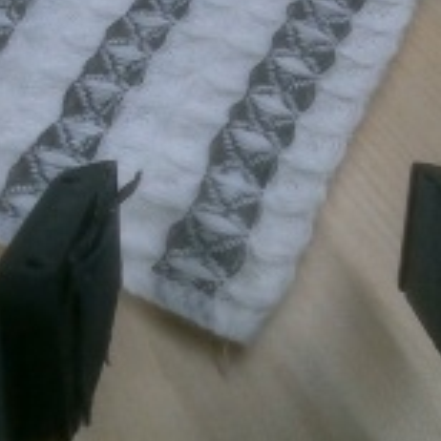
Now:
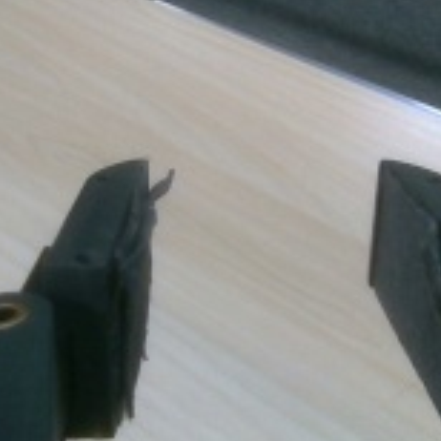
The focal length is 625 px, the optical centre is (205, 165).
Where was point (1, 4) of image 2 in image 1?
out of view
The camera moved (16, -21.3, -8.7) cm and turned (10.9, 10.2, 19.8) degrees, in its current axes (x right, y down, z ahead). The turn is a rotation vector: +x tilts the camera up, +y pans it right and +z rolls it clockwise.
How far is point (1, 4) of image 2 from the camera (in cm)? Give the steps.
In image 1: out of view, so can't triangulate
Depth ~ 51.7 cm
